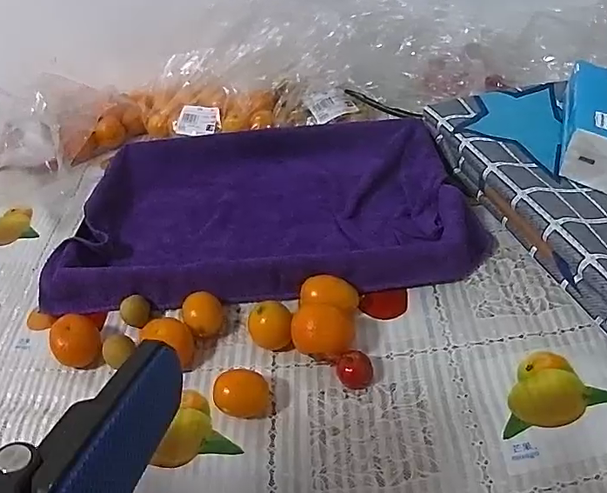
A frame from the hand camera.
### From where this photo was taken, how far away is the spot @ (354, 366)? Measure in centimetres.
34.1cm

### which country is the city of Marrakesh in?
Morocco

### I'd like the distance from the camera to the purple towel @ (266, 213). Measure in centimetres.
49.5cm

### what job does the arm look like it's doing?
probably sorting or picking up fruit

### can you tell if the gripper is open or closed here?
can't tell, only one finger visible

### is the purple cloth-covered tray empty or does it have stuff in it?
The purple cloth-covered tray looks empty.

